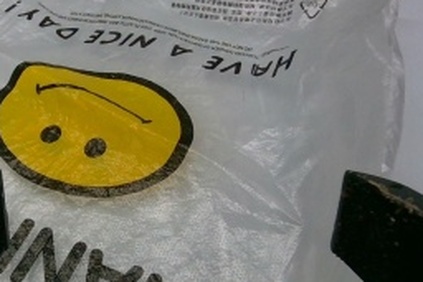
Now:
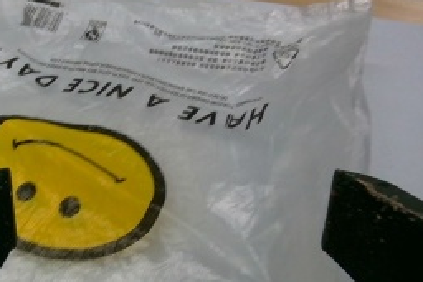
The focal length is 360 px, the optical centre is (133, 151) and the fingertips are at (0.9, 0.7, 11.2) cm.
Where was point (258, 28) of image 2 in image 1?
out of view
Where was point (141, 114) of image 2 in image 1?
[165, 63]
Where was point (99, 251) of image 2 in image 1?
[126, 188]
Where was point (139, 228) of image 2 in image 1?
[167, 166]
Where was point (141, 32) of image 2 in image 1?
out of view
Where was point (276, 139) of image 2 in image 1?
[306, 82]
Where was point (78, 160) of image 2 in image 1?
[104, 103]
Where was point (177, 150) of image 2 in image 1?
[203, 96]
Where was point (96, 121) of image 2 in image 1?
[120, 68]
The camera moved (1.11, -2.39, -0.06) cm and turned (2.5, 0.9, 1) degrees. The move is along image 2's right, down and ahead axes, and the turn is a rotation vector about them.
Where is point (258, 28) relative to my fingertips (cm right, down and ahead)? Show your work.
Match in image 1: out of view, so can't triangulate
Depth by eye: about 28.0 cm
Right of the camera = (x - centre x) * depth / focal length = (258 - 133) * 28.0 / 360 = 9.7 cm
Down from the camera = (y - centre y) * depth / focal length = (28 - 151) * 28.0 / 360 = -9.6 cm
From the fingertips = (right, down, depth) - fingertips = (9.7, -9.6, 28.0) - (0.9, 0.7, 11.2) = (8.8, -10.3, 16.8) cm
Would the fingertips close on that exact spot? no
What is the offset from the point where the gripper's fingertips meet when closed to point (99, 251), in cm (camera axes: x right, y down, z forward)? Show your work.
Match in image 1: (126, 188)
Lens distortion: small
Without the rotation = (126, 188) rotated by (-2.5, -0.9, -1) degrees = (121, 204)
Parallax in y = 204 - 251 = -47 px
Pixels from centre = 204 - 151 = 53 px
Depth = (focal length * move down - pixels from centre * move ahead) / parallax = (360 * (-2.39) - 53 * (-0.06)) / (-47) = (-860.4 - (-3.18)) / (-47) = -857.22 / (-47) = 18.2 cm
Right of the camera = (x - centre x) * depth / focal length = (99 - 133) * 18.2 / 360 = -1.7 cm
Down from the camera = (y - centre y) * depth / focal length = (251 - 151) * 18.2 / 360 = 5.1 cm
From the fingertips = (right, down, depth) - fingertips = (-1.7, 5.1, 18.2) - (0.9, 0.7, 11.2) = (-2.6, 4.4, 7.0) cm
Would the fingertips close on that exact spot? no
